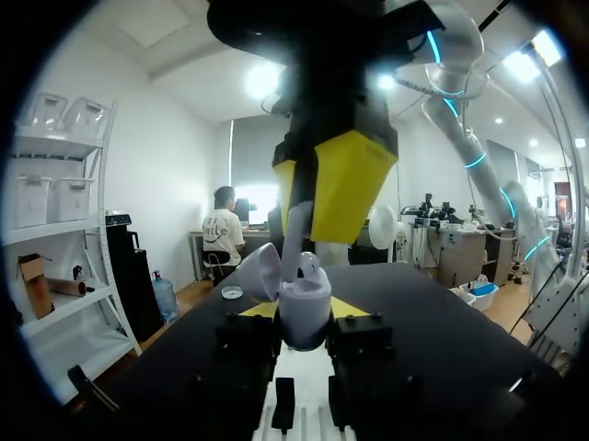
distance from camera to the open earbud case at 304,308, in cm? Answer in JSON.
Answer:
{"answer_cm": 7.0}
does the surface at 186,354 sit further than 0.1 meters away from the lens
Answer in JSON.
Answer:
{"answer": true}
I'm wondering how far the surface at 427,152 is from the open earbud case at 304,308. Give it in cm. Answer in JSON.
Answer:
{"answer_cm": 344.5}
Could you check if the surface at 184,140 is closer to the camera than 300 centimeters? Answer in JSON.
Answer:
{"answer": true}
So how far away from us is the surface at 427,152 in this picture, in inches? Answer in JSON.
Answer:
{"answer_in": 100.6}
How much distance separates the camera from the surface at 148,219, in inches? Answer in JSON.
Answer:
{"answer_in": 60.9}
